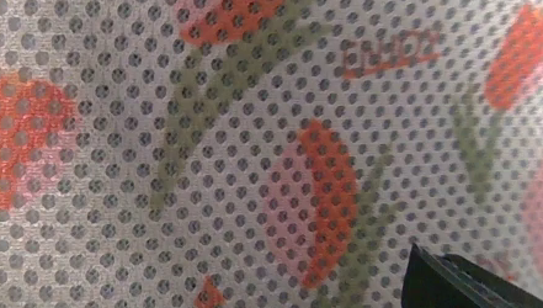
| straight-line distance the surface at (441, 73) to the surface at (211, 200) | 52mm |
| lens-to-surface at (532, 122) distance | 121mm |
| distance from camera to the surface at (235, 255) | 99mm |
